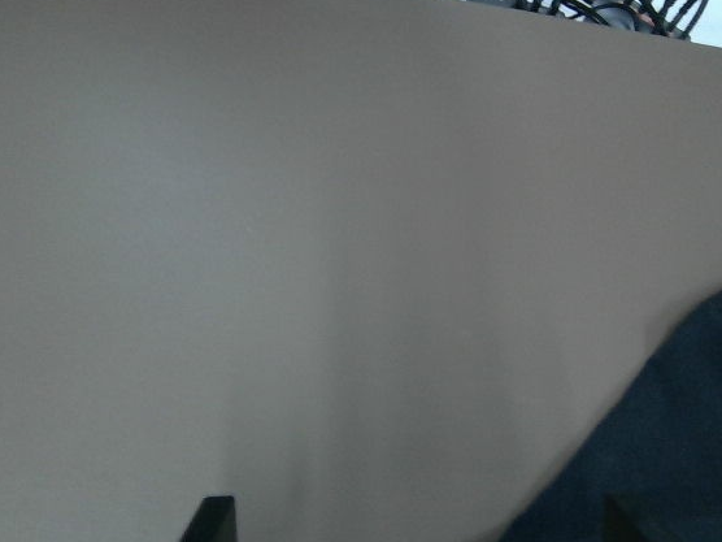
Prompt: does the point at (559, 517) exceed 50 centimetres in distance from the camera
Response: No

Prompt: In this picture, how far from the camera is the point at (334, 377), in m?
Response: Roughly 0.289 metres

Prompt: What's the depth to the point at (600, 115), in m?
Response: Roughly 0.405 metres

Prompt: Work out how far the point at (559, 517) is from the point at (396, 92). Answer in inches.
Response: Roughly 10.2 inches

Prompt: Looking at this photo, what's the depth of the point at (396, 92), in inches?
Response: Roughly 14.8 inches

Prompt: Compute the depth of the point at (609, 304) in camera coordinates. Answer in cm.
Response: Roughly 34.1 centimetres

